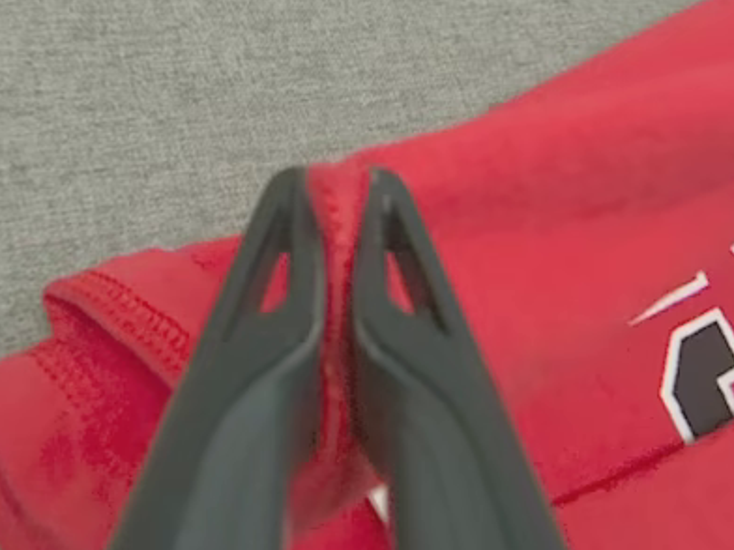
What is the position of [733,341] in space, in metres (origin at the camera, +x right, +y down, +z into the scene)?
(0.090, 0.016, 0.234)

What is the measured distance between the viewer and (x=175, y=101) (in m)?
0.185

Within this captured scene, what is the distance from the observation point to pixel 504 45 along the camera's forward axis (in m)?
0.228

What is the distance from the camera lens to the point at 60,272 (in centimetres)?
16.5

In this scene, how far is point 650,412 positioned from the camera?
21.7 cm

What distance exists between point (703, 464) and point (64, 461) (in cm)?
14.3

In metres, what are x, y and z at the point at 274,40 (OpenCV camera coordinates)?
(-0.021, -0.053, 0.200)

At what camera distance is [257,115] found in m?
0.192

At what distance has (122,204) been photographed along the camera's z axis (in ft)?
0.569

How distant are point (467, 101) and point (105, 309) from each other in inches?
4.14

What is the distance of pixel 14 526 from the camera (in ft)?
0.488

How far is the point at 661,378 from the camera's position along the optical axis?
0.221 meters

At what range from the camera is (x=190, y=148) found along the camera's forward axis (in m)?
0.183

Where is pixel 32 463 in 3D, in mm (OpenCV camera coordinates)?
(-54, 30, 148)
